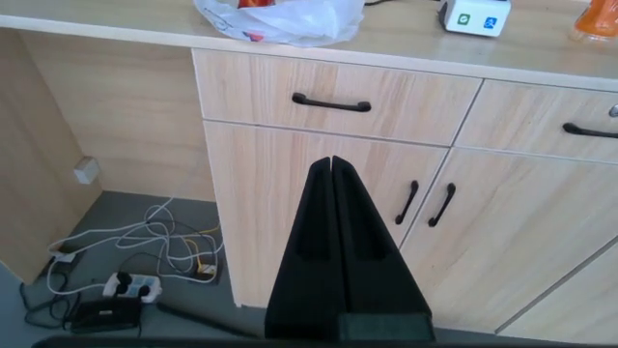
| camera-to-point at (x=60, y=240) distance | 122.0cm |
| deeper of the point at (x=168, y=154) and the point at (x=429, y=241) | The point at (x=168, y=154) |
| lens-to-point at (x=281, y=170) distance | 62.6cm |
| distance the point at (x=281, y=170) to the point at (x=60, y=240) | 109.3cm |
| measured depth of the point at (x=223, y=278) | 118.7cm |
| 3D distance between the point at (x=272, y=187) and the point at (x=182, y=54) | 58.6cm |
